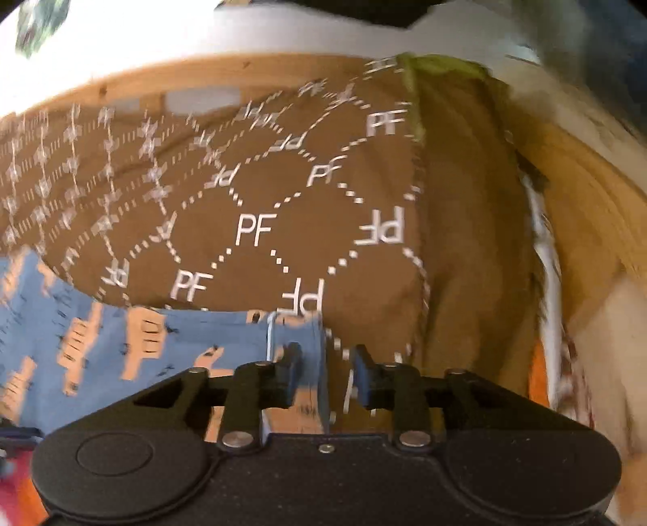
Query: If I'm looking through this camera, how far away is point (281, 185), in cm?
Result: 23.5 centimetres
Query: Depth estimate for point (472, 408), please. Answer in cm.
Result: 6.3 centimetres
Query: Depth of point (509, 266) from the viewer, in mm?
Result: 181 millimetres
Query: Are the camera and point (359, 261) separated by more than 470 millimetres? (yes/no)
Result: no
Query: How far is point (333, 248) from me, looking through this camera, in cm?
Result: 20.2 centimetres
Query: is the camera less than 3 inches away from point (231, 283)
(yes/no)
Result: no
